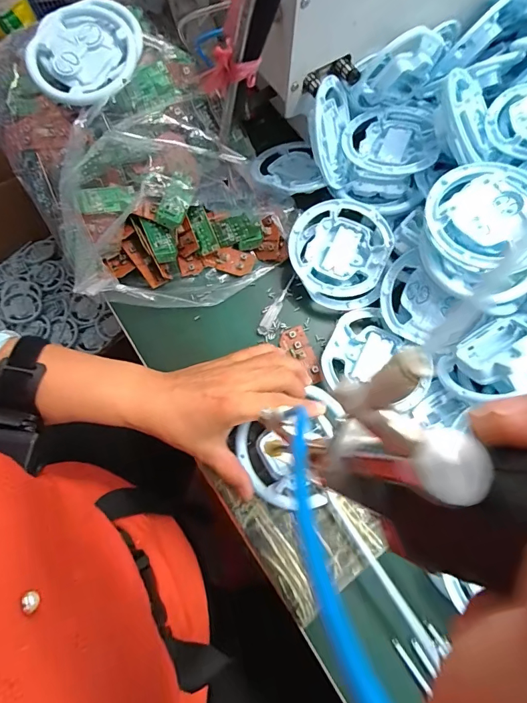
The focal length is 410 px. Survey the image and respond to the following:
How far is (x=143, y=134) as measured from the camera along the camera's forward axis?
1.181ft

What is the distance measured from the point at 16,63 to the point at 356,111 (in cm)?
37.2

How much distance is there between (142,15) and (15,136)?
0.685 feet

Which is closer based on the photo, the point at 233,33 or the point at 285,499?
the point at 233,33

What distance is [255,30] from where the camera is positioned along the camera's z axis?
240 mm

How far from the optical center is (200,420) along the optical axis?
32.0cm

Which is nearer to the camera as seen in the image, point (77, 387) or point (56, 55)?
point (77, 387)

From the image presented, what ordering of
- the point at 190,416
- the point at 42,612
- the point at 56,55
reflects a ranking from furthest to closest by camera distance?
the point at 56,55
the point at 190,416
the point at 42,612

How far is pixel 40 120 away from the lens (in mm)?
384

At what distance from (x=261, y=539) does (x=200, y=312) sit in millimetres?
223

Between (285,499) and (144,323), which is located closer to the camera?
(285,499)

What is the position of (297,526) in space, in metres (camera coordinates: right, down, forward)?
(0.027, 0.148, 0.362)

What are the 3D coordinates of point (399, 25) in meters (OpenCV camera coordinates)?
(0.135, -0.326, 0.390)

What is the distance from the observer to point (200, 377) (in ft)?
1.11

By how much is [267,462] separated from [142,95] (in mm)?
382

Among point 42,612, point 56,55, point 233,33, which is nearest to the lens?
point 42,612

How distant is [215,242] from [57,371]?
8.39 inches

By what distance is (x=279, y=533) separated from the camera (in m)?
0.36

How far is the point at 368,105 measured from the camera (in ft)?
1.43

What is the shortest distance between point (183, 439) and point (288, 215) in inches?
10.19

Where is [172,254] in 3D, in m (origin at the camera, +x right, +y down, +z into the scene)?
(-0.100, -0.106, 0.431)

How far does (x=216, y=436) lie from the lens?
32.5 cm

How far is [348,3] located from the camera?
341 millimetres
